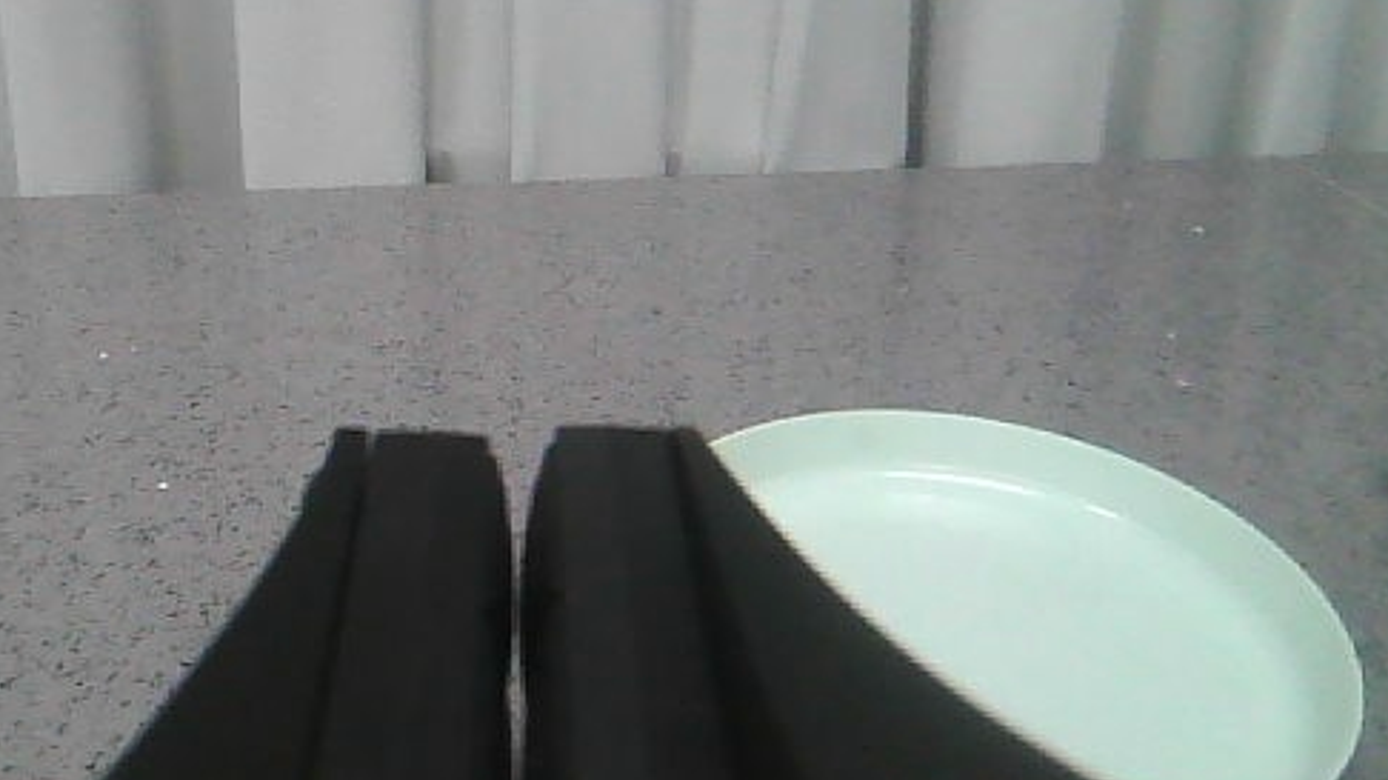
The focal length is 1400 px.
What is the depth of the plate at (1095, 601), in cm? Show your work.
True span: about 17.7 cm
Opposite edges: (813, 415), (1343, 768)
Span in the image = sqrt((1343 - 813)^2 + (768 - 415)^2) = 637 px
Depth = focal length * true span / span in the image = 1400 * 17.7 / 637 = 38.9 cm
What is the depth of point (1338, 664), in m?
0.348
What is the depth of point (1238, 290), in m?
0.624
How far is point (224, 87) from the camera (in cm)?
75.1
